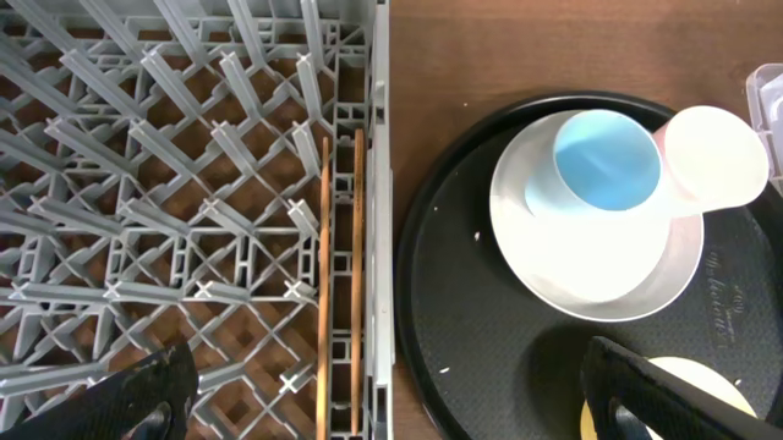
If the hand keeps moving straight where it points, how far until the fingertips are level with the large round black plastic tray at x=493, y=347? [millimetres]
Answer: 175 millimetres
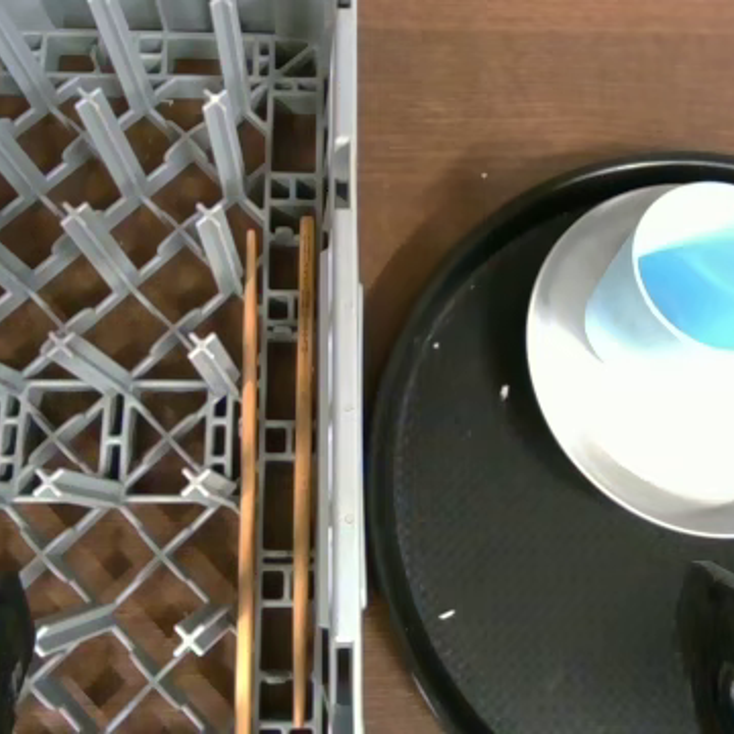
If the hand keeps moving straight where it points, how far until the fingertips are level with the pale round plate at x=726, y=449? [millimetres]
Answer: 219 millimetres
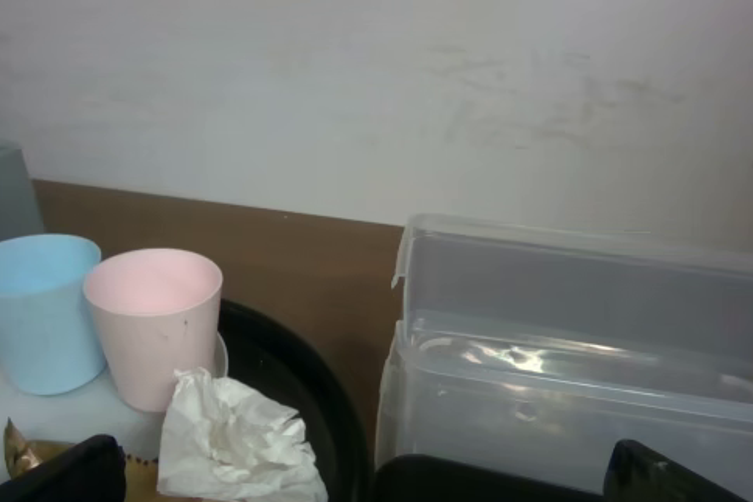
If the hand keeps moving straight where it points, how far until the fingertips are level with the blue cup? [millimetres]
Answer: 215 millimetres
